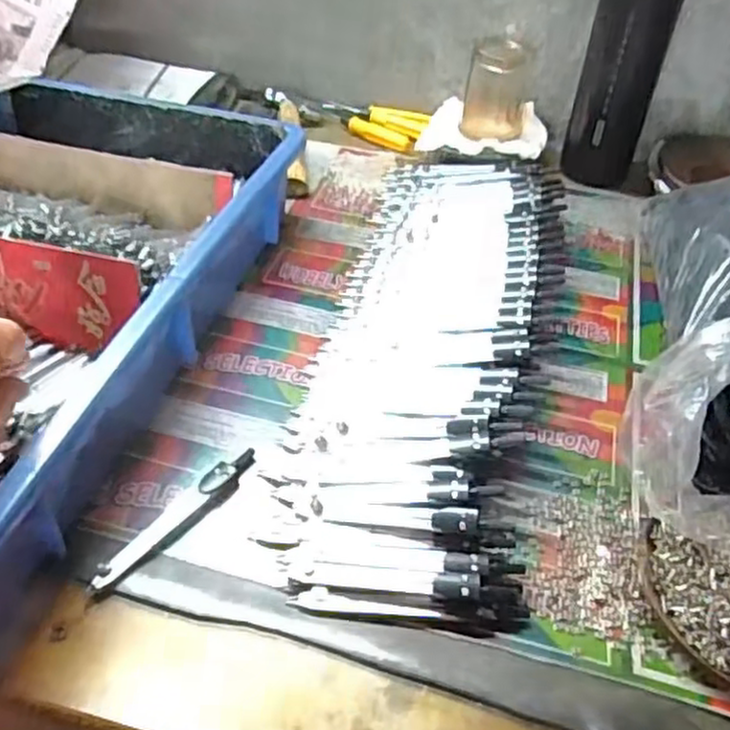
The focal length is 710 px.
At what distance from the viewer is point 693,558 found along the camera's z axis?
14.11 inches

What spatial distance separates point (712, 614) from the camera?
34.0cm

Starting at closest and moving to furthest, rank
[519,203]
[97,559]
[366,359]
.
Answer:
[97,559], [366,359], [519,203]

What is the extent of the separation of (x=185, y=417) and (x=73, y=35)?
522mm

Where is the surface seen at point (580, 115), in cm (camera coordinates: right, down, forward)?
(19.7, -22.8, 65.3)

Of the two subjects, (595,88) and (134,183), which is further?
(595,88)

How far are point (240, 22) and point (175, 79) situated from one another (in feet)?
0.288

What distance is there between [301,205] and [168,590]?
37.0cm

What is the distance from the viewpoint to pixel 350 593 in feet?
1.162

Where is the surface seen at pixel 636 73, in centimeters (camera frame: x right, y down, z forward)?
(23.0, -24.7, 60.4)

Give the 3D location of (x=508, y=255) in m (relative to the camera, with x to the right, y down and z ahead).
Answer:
(0.105, -0.080, 0.522)

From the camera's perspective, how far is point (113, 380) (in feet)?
1.216

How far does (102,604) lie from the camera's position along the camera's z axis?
0.350 meters

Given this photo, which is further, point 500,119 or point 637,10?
point 500,119

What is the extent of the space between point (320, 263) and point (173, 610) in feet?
0.980

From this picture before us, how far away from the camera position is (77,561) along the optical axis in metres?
0.361

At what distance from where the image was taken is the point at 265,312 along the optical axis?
519 mm

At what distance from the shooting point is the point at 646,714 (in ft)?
1.058

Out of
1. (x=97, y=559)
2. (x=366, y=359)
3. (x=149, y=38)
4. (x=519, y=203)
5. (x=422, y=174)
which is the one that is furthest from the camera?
(x=149, y=38)

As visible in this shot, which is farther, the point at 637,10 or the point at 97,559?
the point at 637,10

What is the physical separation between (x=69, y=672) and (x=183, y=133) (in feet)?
1.380

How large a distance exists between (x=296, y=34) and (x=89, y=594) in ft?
1.925

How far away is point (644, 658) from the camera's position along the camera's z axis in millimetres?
344
